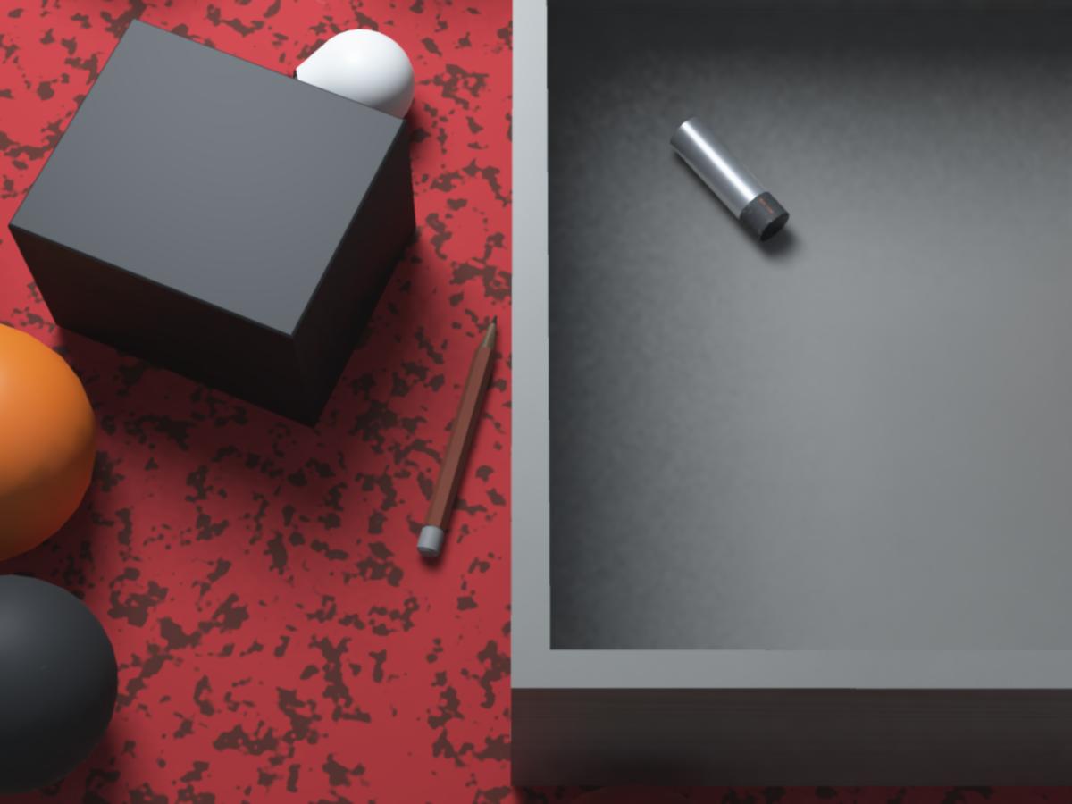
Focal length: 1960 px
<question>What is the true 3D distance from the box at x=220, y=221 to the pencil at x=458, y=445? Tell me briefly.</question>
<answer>Just about 11.1 centimeters.</answer>
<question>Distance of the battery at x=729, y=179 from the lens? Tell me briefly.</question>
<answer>About 69.3 centimeters from the camera.</answer>
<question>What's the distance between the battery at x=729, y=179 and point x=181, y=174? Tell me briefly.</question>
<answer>My estimate is 19.3 centimeters.</answer>
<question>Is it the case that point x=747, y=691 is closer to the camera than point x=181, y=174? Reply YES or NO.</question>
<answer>YES</answer>
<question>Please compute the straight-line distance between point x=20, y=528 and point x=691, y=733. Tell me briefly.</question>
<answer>Approximately 21.7 centimeters.</answer>
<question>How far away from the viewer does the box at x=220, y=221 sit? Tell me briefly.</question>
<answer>Roughly 61.8 centimeters.</answer>
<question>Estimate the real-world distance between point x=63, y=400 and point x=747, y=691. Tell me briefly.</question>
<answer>About 23.8 centimeters.</answer>
